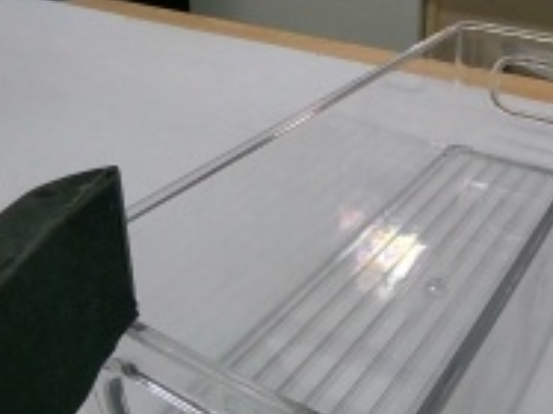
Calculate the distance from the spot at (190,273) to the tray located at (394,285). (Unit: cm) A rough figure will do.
about 9 centimeters

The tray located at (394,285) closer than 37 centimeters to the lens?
yes

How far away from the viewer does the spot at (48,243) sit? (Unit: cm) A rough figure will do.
about 8 centimeters

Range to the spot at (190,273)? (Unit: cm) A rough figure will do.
about 21 centimeters

